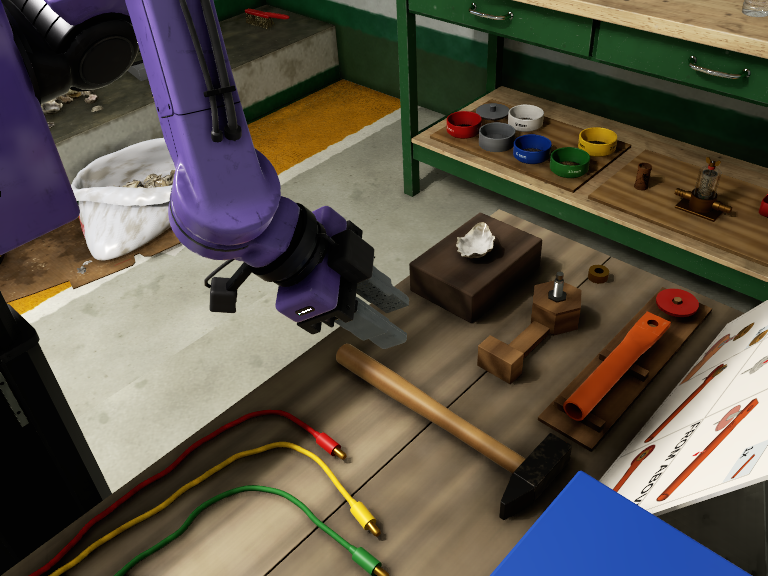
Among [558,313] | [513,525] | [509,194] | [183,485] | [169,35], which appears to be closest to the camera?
[169,35]

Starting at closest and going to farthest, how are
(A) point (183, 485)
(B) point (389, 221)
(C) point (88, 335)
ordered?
(A) point (183, 485), (C) point (88, 335), (B) point (389, 221)

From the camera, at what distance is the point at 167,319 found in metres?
2.292

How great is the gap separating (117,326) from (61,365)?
202 mm

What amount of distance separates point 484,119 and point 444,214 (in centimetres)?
37.2

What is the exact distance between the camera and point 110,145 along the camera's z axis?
284.2 cm

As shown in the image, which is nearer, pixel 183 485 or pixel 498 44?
pixel 183 485

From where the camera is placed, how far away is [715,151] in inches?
97.35

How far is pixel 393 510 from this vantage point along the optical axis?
2.491 feet

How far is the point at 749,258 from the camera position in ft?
6.473

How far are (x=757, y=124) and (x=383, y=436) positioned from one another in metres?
2.030

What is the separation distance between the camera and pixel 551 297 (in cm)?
94.2

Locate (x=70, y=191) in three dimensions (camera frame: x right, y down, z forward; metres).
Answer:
(-0.321, -0.099, 0.753)

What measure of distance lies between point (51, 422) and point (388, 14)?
2.564 metres

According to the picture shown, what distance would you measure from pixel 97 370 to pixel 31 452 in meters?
1.096

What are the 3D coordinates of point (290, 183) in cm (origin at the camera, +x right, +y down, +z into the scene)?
(-36.6, -40.9, 287.8)

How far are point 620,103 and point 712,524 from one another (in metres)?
2.232

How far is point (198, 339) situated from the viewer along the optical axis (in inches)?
87.16

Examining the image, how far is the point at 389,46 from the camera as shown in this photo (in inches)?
129.03

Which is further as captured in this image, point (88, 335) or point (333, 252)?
point (88, 335)

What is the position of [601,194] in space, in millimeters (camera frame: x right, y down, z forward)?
(663, -285, 2239)

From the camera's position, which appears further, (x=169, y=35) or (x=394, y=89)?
(x=394, y=89)

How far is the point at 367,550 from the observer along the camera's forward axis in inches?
28.58
